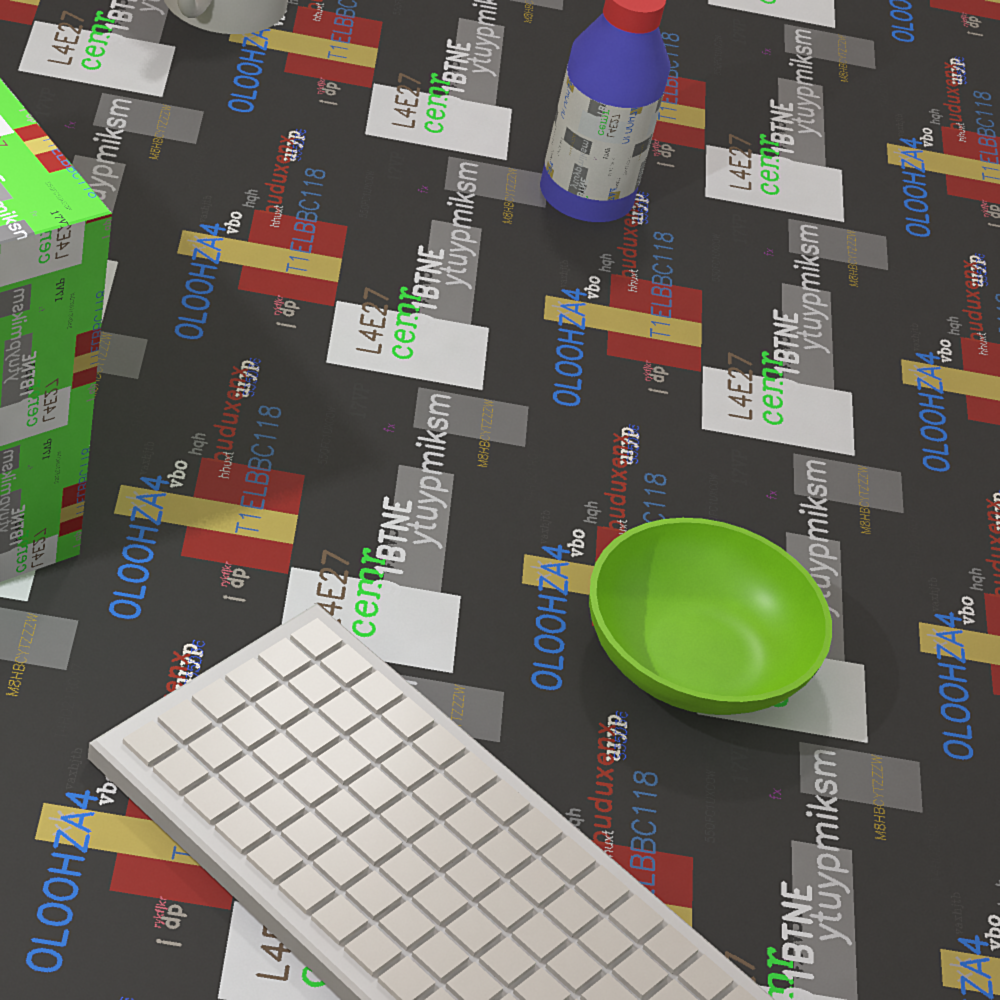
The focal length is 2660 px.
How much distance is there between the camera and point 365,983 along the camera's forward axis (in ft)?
3.401

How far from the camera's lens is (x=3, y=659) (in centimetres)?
113.8

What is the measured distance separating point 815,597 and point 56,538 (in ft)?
1.120

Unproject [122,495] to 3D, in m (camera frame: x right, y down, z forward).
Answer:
(-0.173, -0.002, 1.220)

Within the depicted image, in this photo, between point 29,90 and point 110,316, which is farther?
point 29,90

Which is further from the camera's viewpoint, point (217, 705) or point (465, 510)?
point (465, 510)

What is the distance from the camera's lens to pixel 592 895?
3.553ft

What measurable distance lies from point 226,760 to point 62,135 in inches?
17.24

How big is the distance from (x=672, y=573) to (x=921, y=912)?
0.200 metres

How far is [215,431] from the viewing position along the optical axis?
126.0 centimetres

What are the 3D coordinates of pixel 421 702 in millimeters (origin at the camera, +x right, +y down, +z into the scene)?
(-34, 87, 1144)

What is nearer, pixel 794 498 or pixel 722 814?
pixel 722 814

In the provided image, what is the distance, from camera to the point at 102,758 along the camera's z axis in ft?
3.599

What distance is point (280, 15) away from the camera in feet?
4.930

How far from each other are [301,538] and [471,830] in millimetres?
189

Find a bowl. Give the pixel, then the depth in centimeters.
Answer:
(708, 615), 122.6 centimeters

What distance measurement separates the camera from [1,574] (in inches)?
45.86

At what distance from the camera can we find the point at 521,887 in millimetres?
1079
